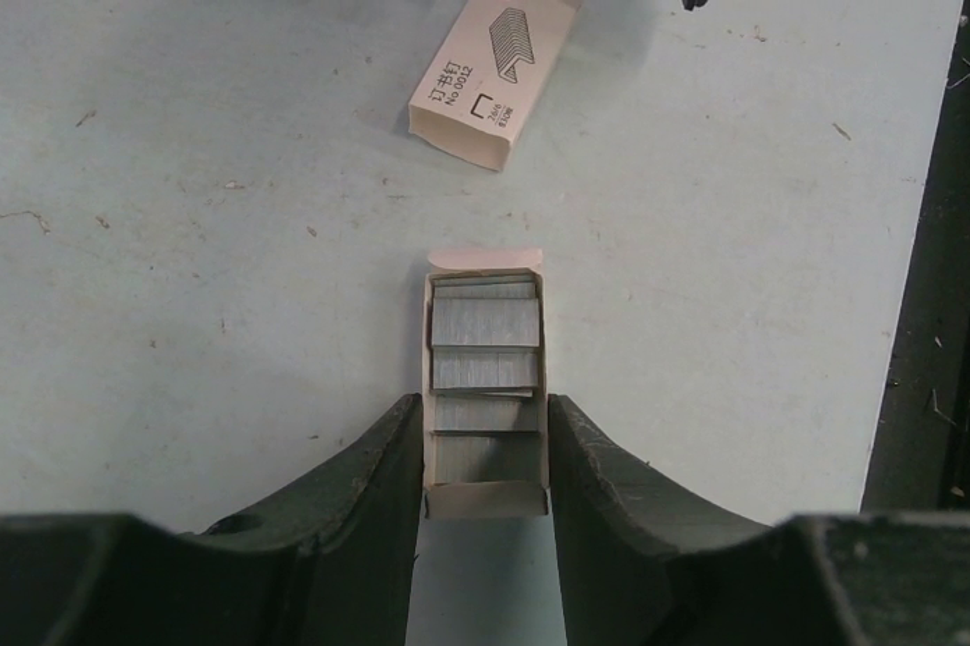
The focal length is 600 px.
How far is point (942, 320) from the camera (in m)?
0.17
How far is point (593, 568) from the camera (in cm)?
8.0
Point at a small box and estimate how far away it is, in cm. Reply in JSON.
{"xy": [477, 93], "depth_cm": 15.9}
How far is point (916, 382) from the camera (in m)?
0.17
